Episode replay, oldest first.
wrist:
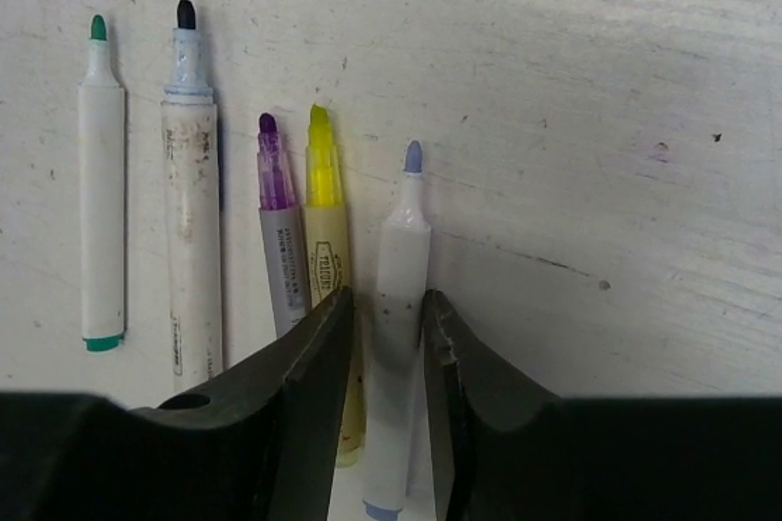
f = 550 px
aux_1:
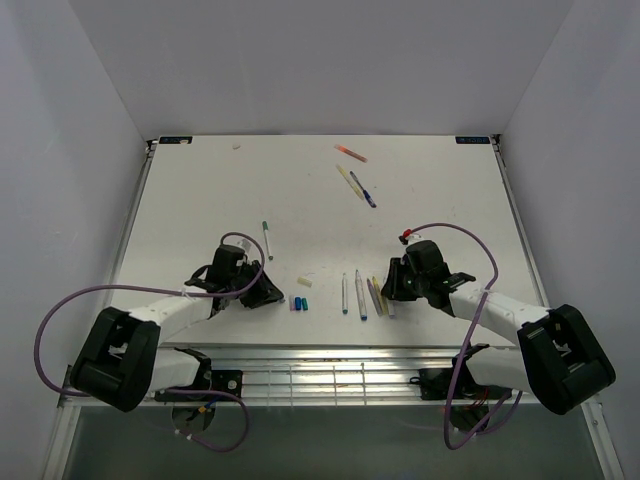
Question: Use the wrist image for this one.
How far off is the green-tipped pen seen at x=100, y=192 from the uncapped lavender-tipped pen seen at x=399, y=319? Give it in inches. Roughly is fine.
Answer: Roughly 4 in.

